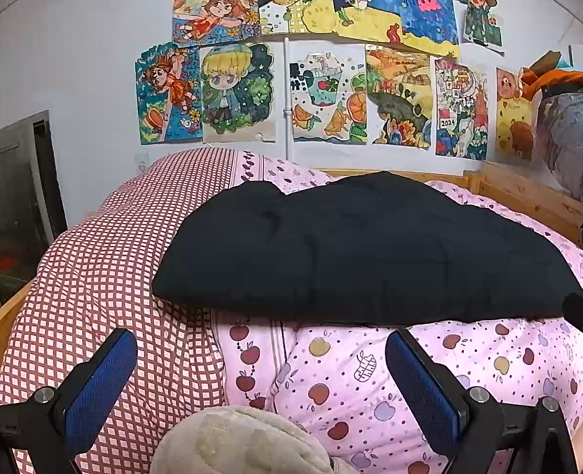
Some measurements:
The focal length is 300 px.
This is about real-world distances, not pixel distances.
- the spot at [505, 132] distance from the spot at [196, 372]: 1.33 m.
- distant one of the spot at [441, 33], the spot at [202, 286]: The spot at [441, 33].
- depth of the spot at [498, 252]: 0.26 m.
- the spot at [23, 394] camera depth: 0.14 m.
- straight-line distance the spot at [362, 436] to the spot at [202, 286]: 0.18 m.
